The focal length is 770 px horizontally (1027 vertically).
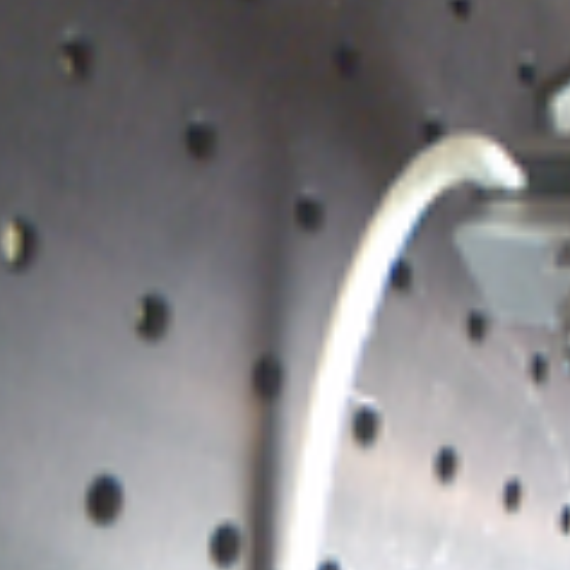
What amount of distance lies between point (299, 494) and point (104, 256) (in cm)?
4.7

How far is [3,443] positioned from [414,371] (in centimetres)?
8.5

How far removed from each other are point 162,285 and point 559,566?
124 mm

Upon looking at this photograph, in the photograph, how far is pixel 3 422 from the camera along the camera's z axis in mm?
116

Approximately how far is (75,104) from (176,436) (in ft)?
0.150

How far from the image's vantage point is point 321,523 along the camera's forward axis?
149 mm

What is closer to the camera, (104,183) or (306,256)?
(104,183)

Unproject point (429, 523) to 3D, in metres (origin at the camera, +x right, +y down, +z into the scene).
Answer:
(0.031, 0.040, 0.164)

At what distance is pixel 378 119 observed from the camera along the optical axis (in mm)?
154

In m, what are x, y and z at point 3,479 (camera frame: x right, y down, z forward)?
(-0.045, 0.023, 0.116)

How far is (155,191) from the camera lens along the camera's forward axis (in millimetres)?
129

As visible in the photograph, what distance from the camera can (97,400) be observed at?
0.124 m

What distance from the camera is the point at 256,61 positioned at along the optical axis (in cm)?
13.9

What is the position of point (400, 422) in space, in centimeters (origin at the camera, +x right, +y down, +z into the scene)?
(2.4, 2.2, 15.9)

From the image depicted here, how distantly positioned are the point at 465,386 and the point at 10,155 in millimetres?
105

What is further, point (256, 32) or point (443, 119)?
point (443, 119)

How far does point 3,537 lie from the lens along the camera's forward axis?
116 mm

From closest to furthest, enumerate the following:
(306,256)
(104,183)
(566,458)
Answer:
(104,183), (306,256), (566,458)

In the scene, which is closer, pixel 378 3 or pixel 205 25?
pixel 205 25

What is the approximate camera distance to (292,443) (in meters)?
0.145

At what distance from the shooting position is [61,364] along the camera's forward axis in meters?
0.121

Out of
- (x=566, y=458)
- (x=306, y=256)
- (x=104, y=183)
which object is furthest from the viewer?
(x=566, y=458)

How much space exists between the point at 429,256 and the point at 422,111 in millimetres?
23
